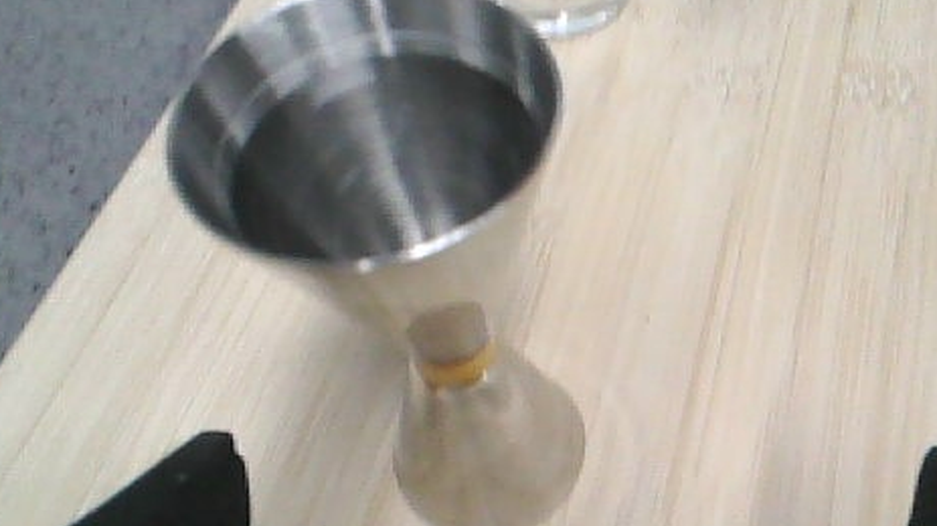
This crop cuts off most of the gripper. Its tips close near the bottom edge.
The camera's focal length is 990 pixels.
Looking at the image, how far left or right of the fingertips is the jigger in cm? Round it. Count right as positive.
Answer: -3
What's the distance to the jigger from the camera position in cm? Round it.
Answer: 14
